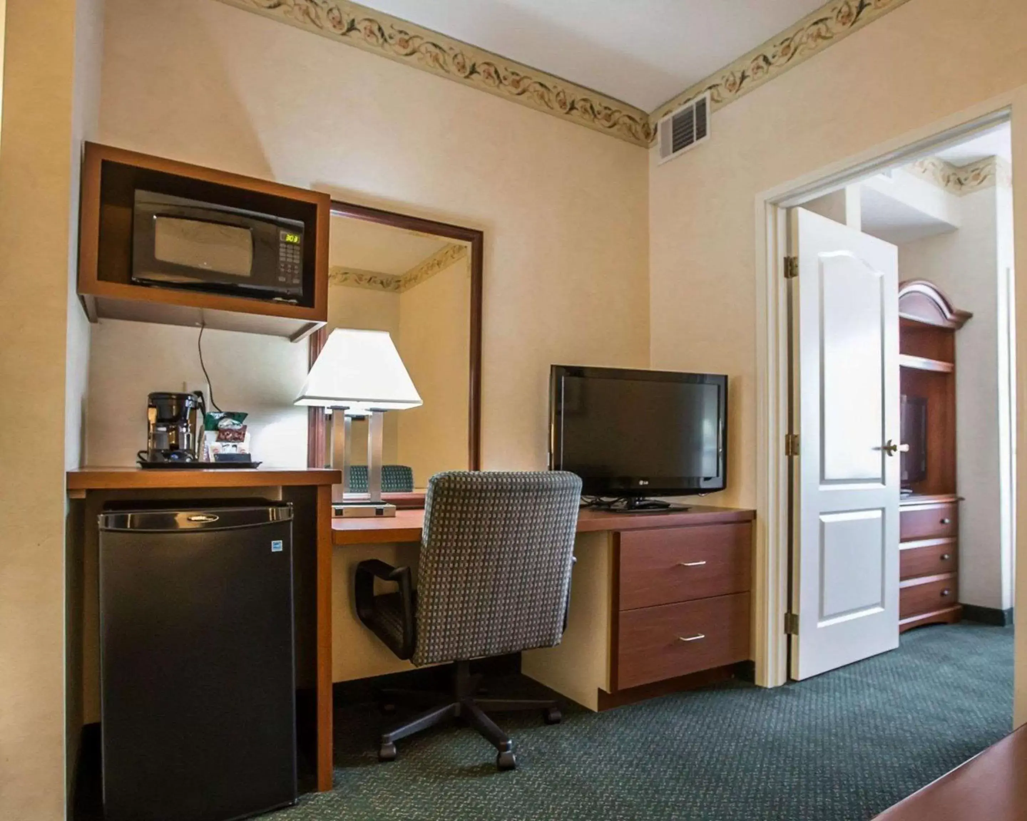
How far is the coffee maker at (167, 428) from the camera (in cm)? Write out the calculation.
Opposite edges: (171, 392), (171, 463)
Physical span ≈ 20.9 cm
Span in the image = 463 - 392 = 71 px
Focal length ≈ 660 px
Distance = focal length * physical span / span in the image = 660 * 20.9 / 71 = 194.3 cm
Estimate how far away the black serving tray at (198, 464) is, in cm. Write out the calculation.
Opposite edges: (137, 464), (260, 464)
Physical span ≈ 33.6 cm
Span in the image = 260 - 137 = 123 px
Distance = focal length * physical span / span in the image = 660 * 33.6 / 123 = 180.3 cm
